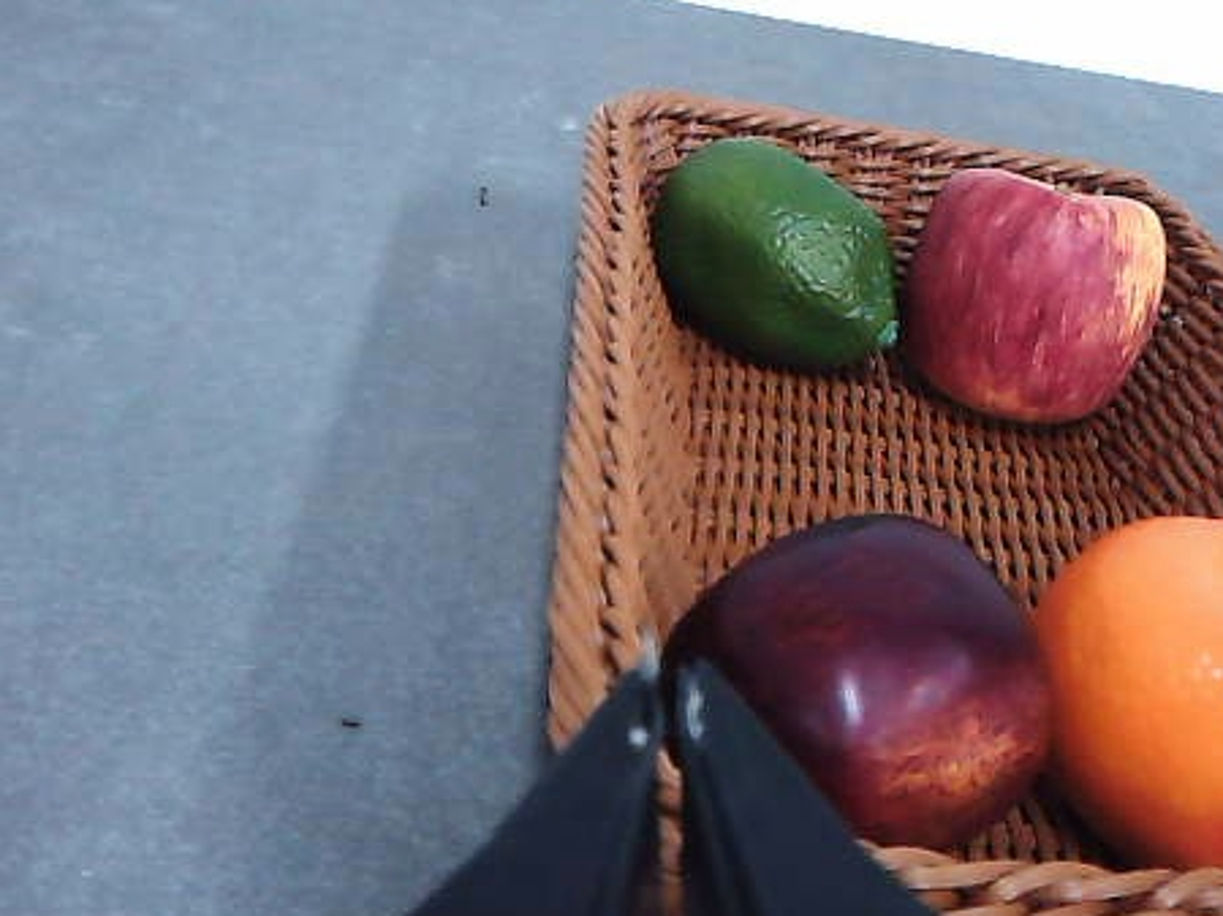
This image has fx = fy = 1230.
[request] Does nudging the red apple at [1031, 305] on its right side, as the camera sees it, move it farther or closer, relative to the green avocado-like fruit at [775, 265]?
A: farther
B: closer
[reply] B
[request] Sliding the red apple toward the green avocado-like fruit at [775, 265]? Push it right or left, as the camera sees it?
A: left
B: right
[reply] A
